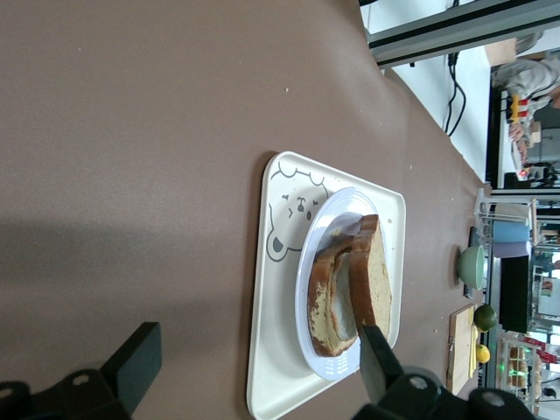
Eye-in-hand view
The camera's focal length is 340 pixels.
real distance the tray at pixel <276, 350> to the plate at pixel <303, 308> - 6cm
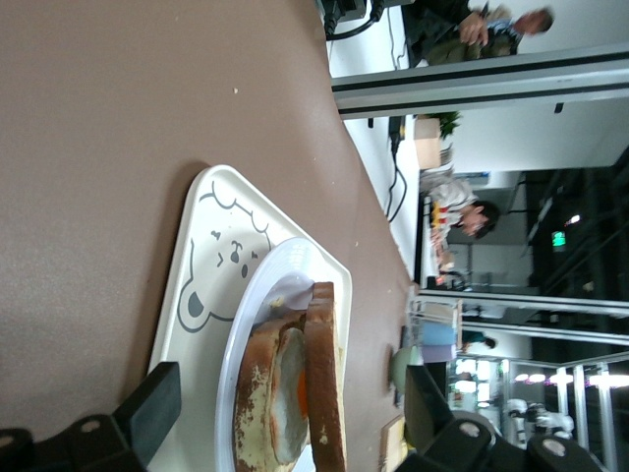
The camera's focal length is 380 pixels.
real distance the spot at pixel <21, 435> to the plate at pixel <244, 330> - 14cm
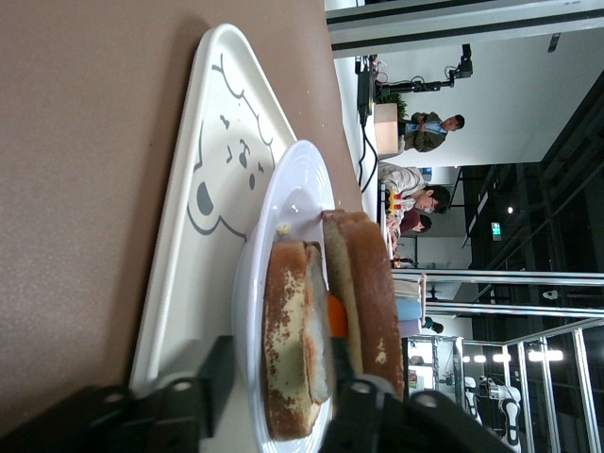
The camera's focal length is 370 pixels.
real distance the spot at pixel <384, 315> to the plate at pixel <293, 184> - 10cm
